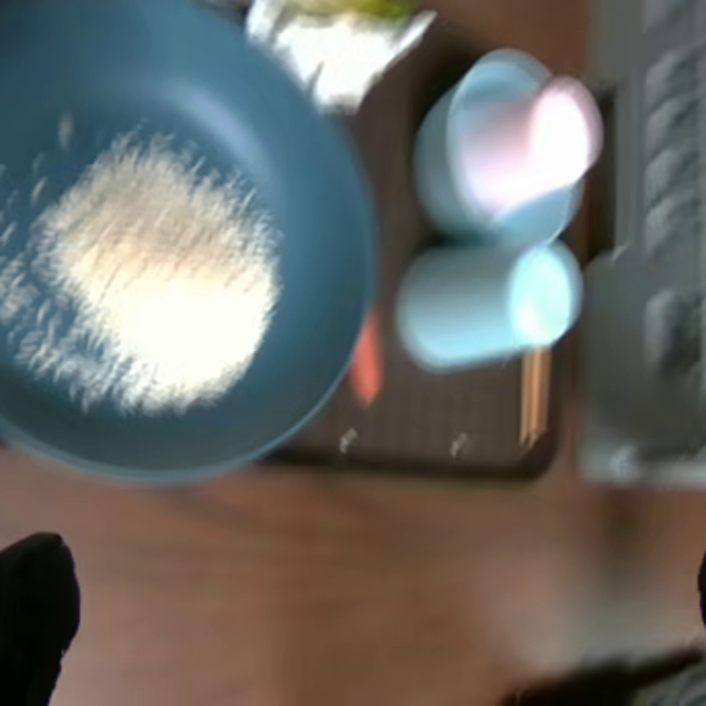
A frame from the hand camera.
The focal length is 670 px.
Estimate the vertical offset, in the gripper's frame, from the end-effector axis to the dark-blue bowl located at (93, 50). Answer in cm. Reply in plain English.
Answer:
In the gripper's own frame, the vertical correction needed to align with the dark-blue bowl located at (93, 50) is 5.8 centimeters up.
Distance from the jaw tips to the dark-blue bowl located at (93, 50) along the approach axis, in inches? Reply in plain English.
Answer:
For the fingertips to be even with the dark-blue bowl located at (93, 50), the arm must advance 9.6 inches.
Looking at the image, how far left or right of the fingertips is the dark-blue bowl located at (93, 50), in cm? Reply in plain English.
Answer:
Centering the tool tip on the dark-blue bowl located at (93, 50) calls for a sideways translation of 12.8 centimeters to the left.
